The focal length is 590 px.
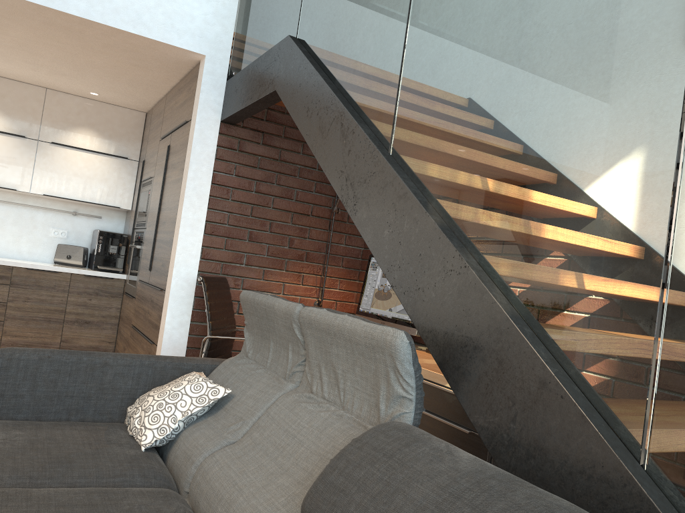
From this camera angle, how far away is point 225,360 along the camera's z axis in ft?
8.72

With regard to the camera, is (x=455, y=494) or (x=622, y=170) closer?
(x=455, y=494)

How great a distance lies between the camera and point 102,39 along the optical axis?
12.5 feet

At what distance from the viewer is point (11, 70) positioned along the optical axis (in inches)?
191

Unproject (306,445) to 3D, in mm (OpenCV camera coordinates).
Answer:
(-105, 544, 1702)

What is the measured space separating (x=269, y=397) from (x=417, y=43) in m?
1.32

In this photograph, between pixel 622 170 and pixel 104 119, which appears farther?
pixel 104 119

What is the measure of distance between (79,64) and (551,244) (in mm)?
4156

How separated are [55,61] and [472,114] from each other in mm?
3862

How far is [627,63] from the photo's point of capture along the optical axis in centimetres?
126

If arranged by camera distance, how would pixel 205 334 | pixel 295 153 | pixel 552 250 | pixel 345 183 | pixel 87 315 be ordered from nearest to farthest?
pixel 552 250 < pixel 345 183 < pixel 205 334 < pixel 295 153 < pixel 87 315

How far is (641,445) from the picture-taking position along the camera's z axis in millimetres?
1115

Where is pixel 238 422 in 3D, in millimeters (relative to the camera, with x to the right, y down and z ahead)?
(-359, 574, 2047)

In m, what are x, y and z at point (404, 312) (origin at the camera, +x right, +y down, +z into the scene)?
(0.37, 0.33, 3.54)

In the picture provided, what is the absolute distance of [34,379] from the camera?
2.27 metres

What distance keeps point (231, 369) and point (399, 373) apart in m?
1.12

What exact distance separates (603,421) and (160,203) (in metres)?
3.83

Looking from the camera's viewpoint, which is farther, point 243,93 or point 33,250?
point 33,250

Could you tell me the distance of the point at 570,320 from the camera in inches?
51.0

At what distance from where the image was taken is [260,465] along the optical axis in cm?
175

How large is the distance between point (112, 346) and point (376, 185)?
4118 mm

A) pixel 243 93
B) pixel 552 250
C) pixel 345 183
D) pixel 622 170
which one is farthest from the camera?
pixel 243 93

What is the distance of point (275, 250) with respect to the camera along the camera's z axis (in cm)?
412
